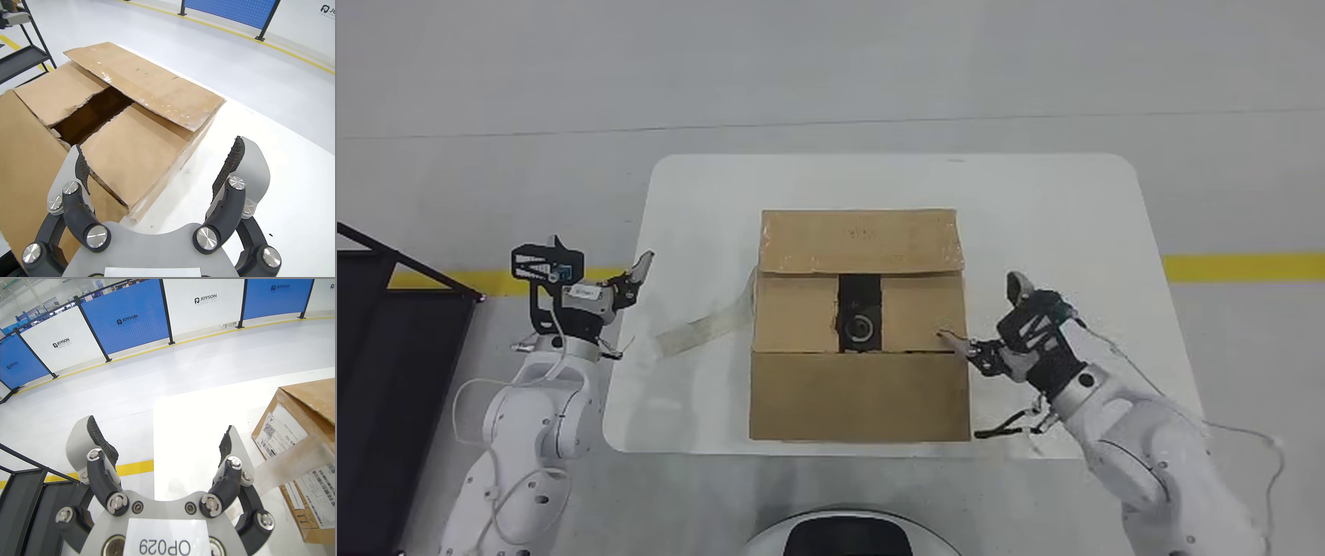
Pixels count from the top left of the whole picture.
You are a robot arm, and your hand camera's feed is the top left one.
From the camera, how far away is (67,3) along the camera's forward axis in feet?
9.060

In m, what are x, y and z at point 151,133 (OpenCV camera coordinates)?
(-0.027, -0.007, 0.225)

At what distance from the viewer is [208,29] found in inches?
92.74

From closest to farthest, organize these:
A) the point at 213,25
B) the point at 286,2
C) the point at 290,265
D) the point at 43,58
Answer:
the point at 290,265, the point at 43,58, the point at 286,2, the point at 213,25

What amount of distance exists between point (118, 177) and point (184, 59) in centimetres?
196.9

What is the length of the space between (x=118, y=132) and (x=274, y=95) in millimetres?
1923

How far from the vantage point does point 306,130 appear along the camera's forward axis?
4.549 ft

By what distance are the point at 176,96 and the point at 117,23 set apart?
2877mm

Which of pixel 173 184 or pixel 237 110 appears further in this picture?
pixel 237 110

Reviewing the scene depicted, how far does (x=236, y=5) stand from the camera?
7.021 feet

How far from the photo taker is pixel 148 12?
263.2cm

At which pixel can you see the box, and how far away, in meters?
[141,80], 0.266 meters

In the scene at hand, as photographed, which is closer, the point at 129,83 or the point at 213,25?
the point at 129,83

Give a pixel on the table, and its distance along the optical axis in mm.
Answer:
[280,178], 373 mm

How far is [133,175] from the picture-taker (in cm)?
19.2

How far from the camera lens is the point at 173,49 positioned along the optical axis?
196.5 centimetres

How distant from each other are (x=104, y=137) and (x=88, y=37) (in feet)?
8.346

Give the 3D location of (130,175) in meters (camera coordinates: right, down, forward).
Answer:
(-0.049, 0.048, 0.191)

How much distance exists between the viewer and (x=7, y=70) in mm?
988
